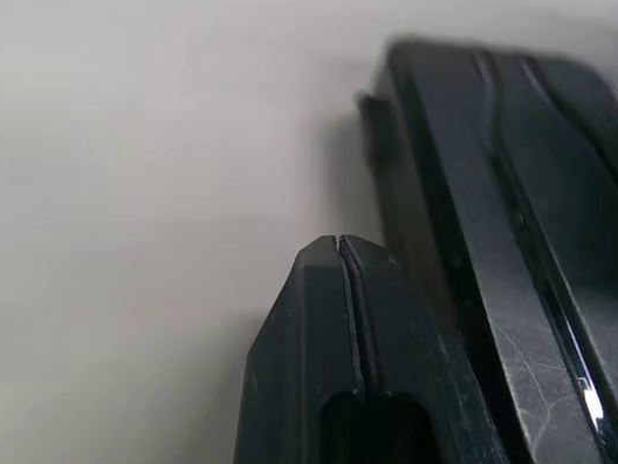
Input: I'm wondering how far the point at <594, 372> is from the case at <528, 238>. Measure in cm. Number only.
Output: 2.9
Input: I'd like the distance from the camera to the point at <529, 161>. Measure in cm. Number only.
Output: 11.7
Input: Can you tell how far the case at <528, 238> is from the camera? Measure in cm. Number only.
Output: 10.1
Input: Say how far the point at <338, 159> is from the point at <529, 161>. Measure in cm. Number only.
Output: 5.0
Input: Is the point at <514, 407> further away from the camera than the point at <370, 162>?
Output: No.
